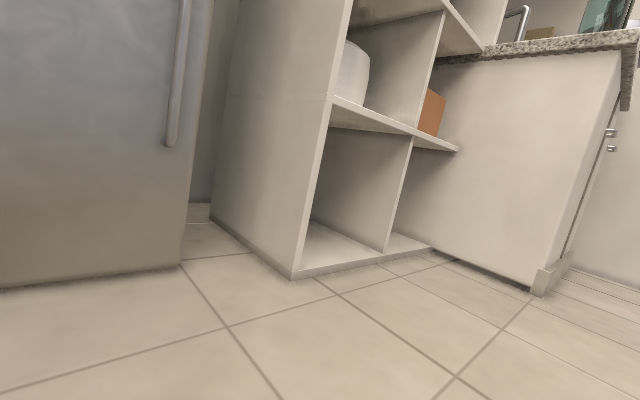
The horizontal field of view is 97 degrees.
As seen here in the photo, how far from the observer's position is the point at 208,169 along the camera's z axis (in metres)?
1.328

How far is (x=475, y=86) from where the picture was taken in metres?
1.176

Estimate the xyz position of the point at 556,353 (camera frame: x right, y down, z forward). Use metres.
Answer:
(0.549, 0.357, 0.660)

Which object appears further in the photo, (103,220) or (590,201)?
(590,201)

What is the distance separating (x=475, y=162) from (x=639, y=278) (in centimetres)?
111.0

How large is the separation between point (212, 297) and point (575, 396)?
721 millimetres

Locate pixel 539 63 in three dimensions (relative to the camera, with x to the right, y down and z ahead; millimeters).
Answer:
(791, -492, 1023)

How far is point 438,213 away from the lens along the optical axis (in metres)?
1.270

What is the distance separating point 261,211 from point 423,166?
83.6 cm

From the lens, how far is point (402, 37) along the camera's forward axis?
3.299 feet

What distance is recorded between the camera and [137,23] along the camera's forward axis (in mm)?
518

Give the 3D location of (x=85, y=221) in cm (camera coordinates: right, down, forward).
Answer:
(-44.7, 4.1, 54.2)

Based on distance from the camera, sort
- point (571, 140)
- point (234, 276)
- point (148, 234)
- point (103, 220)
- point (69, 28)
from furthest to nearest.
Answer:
1. point (571, 140)
2. point (234, 276)
3. point (148, 234)
4. point (103, 220)
5. point (69, 28)

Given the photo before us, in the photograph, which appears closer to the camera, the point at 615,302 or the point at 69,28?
the point at 69,28

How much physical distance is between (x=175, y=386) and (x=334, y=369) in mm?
237

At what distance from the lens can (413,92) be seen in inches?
38.11

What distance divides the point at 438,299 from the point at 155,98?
86.7 cm

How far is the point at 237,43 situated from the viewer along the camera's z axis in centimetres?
99.6

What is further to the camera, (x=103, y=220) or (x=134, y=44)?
(x=103, y=220)

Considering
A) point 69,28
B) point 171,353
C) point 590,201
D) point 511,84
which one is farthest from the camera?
point 590,201

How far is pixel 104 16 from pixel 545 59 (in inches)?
51.08

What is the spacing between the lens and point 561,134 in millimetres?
973

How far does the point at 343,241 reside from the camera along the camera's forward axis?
108.8 centimetres
